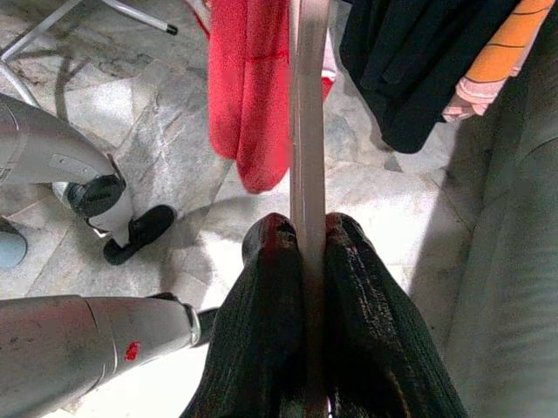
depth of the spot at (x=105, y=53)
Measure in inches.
about 41.0 in
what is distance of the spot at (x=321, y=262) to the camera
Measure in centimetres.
about 7.7 cm
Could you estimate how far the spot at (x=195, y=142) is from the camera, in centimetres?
about 94.8 cm
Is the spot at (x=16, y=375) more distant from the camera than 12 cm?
yes
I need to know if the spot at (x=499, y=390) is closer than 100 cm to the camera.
yes
